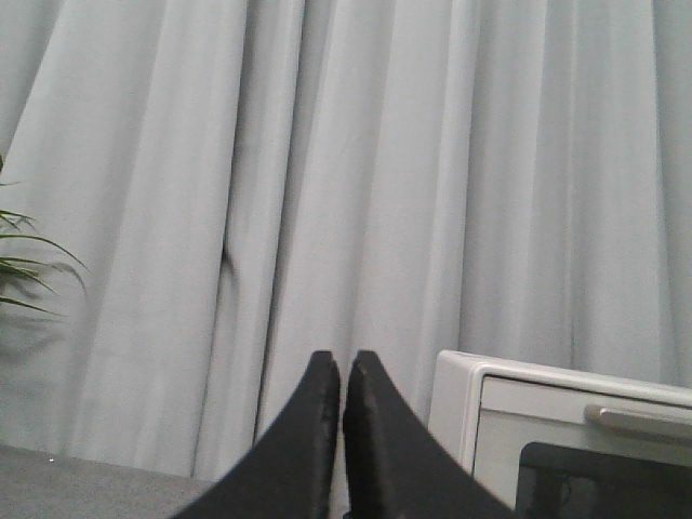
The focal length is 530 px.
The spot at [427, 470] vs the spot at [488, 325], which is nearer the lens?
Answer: spot at [427, 470]
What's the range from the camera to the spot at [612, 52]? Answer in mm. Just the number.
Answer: 751
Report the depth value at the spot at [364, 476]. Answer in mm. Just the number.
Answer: 79
